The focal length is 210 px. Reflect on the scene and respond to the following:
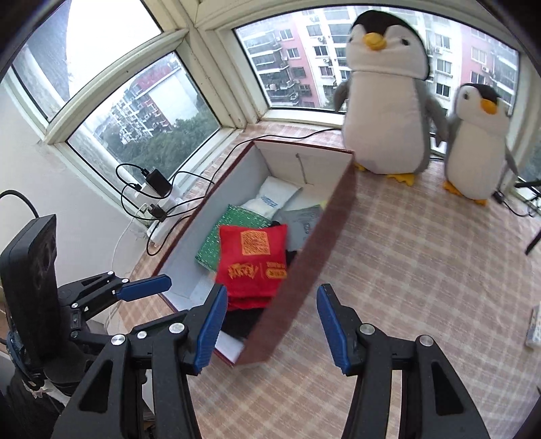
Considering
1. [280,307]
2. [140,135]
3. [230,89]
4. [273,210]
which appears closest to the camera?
[280,307]

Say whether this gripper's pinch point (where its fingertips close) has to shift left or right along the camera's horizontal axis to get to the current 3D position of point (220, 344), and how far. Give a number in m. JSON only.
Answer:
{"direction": "left", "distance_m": 0.063}

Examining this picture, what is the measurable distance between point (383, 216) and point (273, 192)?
0.20 m

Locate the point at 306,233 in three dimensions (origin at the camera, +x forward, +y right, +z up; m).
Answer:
(0.324, 0.055, 0.001)

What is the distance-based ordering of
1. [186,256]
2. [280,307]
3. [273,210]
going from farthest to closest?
1. [273,210]
2. [186,256]
3. [280,307]

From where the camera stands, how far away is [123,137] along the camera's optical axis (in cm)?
37.5

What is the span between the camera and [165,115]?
0.43 metres

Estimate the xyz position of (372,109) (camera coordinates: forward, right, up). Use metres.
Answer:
(0.252, 0.156, 0.193)

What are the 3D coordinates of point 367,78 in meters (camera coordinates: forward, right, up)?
(0.220, 0.142, 0.232)

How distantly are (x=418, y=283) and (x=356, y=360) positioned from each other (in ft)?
0.84

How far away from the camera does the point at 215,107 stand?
51.8cm

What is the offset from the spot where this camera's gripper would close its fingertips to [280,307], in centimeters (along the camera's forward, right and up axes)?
(9.1, 0.9, -4.4)

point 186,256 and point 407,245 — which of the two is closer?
point 407,245

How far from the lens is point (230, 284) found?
0.26 meters

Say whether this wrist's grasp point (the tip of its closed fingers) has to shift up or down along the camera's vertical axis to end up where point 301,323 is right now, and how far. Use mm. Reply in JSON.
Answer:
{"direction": "down", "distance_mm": 89}

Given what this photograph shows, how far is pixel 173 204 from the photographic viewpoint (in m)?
0.45

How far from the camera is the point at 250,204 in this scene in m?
0.38

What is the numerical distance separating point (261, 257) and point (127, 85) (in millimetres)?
508

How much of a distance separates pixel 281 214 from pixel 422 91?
314 millimetres

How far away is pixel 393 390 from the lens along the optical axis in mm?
181

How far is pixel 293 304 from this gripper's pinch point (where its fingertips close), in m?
0.14

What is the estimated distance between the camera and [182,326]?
0.08 metres

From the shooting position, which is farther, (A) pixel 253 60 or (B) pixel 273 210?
(A) pixel 253 60

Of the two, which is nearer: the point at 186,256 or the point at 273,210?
the point at 186,256

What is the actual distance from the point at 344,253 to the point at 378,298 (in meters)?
0.09

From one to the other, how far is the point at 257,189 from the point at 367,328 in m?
0.36

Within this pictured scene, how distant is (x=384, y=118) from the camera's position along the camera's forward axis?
249mm
